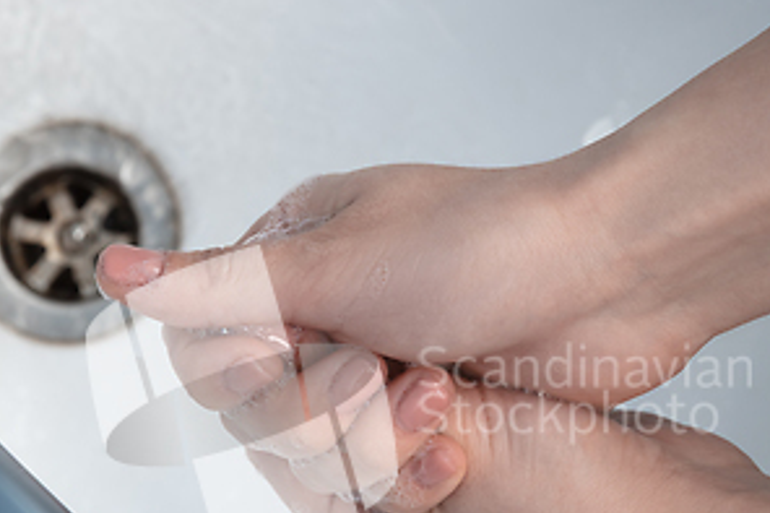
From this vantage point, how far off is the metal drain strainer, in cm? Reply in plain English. The depth is 49.2 centimetres.
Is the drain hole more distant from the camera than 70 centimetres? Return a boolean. False
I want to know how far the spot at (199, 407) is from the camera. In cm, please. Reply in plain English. Approximately 45.0 centimetres.
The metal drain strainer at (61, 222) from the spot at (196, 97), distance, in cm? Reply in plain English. The distance is about 5.8 centimetres.
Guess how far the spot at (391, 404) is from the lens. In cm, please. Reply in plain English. Roughly 44.7 centimetres.
